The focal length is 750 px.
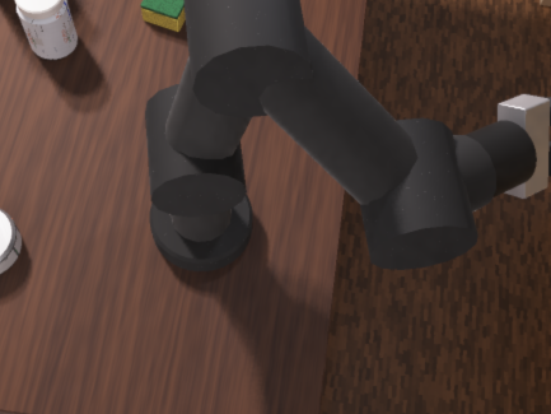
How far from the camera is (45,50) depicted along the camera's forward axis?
3.337 ft

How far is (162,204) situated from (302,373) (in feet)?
0.876

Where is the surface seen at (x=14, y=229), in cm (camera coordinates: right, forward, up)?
(-31.0, 89.4, -2.8)

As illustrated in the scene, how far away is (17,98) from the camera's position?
1.011 metres

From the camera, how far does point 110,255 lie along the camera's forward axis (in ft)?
3.016

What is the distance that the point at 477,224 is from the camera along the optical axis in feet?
5.586

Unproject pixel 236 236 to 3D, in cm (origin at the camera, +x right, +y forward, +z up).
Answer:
(-4.7, 90.0, -3.6)

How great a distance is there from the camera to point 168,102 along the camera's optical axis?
0.751 metres

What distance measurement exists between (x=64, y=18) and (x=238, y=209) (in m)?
0.344

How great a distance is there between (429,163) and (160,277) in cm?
40.6

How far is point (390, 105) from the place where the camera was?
1.835 m

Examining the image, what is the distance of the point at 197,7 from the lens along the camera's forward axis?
0.588 metres

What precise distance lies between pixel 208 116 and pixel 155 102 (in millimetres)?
121

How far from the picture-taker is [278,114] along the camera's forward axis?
615 millimetres
